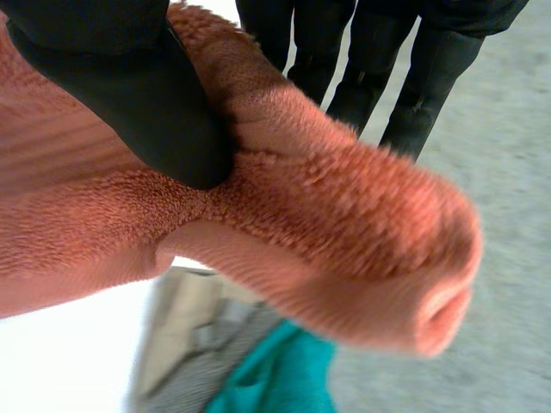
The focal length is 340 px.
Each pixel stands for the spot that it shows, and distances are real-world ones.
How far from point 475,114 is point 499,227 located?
0.599 feet

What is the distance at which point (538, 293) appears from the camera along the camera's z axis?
1.700ft

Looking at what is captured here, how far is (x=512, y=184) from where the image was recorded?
0.516 metres

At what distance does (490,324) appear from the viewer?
552mm

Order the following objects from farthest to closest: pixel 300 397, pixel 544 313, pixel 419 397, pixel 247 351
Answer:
pixel 419 397
pixel 544 313
pixel 247 351
pixel 300 397

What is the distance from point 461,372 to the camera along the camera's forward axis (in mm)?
582

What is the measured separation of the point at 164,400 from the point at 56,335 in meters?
0.100

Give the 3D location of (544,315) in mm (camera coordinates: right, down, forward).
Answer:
(420, 172, 518)

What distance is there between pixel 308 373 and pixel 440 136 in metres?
0.442

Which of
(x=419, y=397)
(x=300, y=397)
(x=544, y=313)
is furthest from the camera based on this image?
(x=419, y=397)

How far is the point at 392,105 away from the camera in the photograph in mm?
575

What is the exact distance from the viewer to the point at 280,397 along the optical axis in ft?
0.806

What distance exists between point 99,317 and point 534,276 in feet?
1.960

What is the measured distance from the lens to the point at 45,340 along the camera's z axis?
256mm

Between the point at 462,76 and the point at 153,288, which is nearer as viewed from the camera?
the point at 153,288

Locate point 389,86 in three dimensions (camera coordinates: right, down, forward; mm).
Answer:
(198, -198, 571)

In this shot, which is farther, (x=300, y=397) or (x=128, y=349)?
(x=128, y=349)

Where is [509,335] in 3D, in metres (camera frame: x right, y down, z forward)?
(0.382, 0.214, 0.542)

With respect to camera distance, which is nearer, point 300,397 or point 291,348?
point 300,397

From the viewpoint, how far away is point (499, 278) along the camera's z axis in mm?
538

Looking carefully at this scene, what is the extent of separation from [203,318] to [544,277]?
0.517m

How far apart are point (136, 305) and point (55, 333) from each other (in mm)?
67

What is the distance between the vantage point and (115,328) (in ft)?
0.974
